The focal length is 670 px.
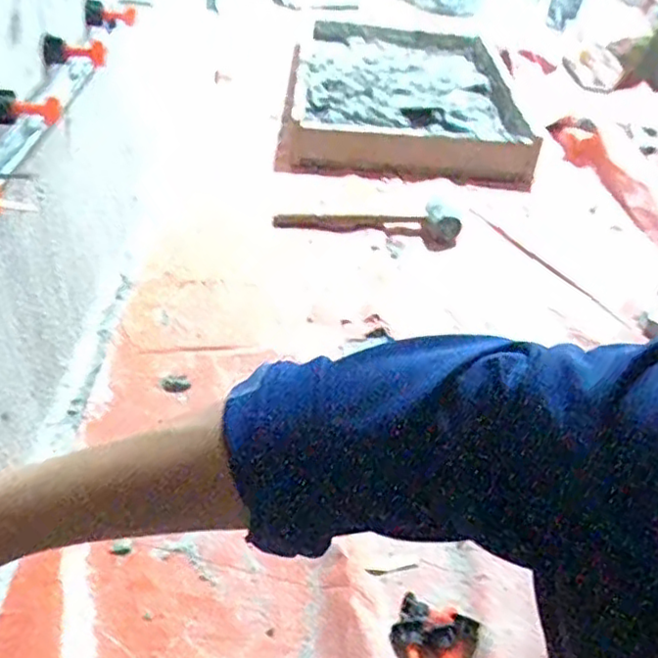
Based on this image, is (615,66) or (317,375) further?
(615,66)

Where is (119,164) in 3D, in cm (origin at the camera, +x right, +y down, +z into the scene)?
(-35.2, -27.8, 112.3)

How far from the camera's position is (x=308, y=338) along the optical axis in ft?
3.211

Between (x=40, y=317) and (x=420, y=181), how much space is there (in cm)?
85.5

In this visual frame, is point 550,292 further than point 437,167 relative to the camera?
No

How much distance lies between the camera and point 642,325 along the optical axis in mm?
1053

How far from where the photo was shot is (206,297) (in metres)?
1.052

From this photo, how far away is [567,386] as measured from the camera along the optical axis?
0.298 metres

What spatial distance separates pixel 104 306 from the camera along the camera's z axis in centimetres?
100.4

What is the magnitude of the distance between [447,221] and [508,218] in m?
0.222

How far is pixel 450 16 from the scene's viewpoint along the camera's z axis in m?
2.356

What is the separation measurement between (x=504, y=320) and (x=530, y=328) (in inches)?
1.82

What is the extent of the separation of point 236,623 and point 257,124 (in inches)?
48.91

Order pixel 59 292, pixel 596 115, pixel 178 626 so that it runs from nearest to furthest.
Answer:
pixel 178 626, pixel 59 292, pixel 596 115

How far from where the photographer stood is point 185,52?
1.894m

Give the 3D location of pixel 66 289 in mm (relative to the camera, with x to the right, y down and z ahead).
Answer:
(-335, -51, 851)

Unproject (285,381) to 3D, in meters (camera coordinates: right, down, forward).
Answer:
(-0.020, 0.024, 0.309)

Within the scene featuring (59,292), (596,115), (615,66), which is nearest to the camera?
(59,292)

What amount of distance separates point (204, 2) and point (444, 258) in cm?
152.7

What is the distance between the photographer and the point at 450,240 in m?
1.221

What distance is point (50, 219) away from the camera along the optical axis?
0.795m

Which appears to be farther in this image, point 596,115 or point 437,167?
point 596,115

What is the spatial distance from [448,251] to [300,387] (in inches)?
37.69
